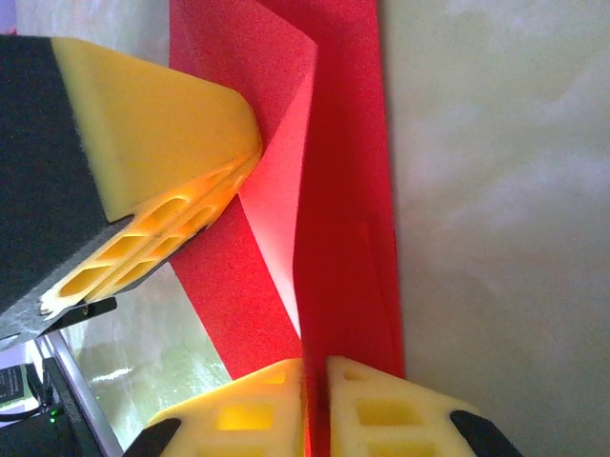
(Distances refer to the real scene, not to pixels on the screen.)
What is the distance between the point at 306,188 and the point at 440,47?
4.2 centimetres

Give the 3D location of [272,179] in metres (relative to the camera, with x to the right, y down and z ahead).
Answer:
(-0.009, -0.013, 0.099)

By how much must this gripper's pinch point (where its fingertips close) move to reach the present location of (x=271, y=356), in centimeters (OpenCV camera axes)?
(-1.3, 0.3, 2.1)

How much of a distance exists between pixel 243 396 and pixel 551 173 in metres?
0.07

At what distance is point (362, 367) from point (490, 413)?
2.6 centimetres

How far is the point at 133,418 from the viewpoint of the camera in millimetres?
219

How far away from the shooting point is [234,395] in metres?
0.07

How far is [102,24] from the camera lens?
0.21 metres

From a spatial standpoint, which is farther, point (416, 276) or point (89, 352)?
point (89, 352)

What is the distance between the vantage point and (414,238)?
3.13 inches

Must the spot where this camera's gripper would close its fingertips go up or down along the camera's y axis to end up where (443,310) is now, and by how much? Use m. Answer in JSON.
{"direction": "up", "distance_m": 0.020}

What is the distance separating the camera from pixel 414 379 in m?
0.08

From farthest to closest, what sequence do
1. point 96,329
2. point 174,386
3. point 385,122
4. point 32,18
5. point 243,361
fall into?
point 32,18 > point 96,329 > point 174,386 > point 243,361 > point 385,122

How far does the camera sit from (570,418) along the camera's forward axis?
2.40 inches

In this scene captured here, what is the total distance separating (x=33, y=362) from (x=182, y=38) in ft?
1.56

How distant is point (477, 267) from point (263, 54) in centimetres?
7.4

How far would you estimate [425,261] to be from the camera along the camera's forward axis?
0.255ft

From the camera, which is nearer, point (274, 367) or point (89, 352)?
point (274, 367)

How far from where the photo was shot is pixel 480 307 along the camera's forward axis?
70 mm

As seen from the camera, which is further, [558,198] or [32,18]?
[32,18]

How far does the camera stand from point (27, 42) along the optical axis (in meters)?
0.07

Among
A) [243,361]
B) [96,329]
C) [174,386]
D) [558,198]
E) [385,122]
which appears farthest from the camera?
[96,329]

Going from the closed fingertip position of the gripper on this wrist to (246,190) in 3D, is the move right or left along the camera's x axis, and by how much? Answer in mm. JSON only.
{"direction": "left", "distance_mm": 20}

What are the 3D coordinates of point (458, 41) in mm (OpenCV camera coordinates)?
(29, -36, 70)

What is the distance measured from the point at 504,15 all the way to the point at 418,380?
73mm

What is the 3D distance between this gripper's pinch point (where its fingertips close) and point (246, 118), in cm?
6.7

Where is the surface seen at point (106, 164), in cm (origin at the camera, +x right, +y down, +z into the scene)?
(-3.6, -1.2, 6.6)
